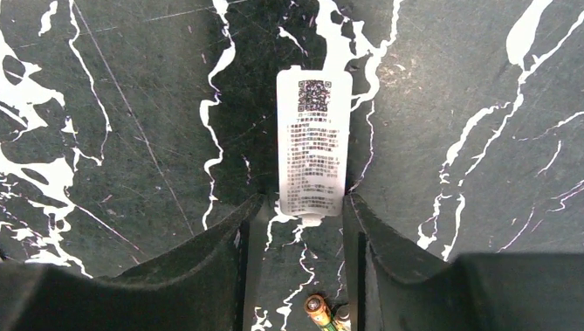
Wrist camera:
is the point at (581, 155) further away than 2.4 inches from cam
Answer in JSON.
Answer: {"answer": true}
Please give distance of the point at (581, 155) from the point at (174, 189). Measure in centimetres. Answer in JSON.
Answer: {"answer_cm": 15.8}
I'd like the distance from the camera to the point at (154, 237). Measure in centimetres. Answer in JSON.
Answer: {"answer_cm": 16.7}
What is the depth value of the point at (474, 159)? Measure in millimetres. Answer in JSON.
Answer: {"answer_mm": 138}
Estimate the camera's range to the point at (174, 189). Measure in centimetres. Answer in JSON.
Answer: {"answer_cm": 15.0}
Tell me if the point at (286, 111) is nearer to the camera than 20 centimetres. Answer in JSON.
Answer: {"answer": true}
